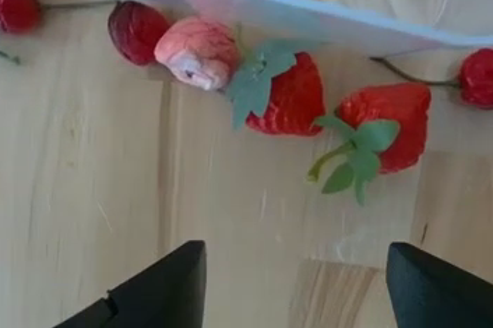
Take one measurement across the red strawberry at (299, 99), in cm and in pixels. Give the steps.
Physical span ≈ 2.6 cm
Edge pixels: (276, 135), (318, 72)
Span in pixels = √((318 - 276)² + (135 - 72)²) = 76 px
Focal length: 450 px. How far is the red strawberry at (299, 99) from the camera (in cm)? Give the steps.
Distance = focal length · physical span / span in pixels = 450 · 2.6 / 76 = 15.4 cm
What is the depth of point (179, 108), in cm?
18.1
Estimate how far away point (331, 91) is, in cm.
17.3
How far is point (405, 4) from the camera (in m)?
0.167
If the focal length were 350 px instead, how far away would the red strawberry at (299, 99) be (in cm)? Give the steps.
Distance = focal length · physical span / span in pixels = 350 · 2.6 / 76 = 12.0 cm
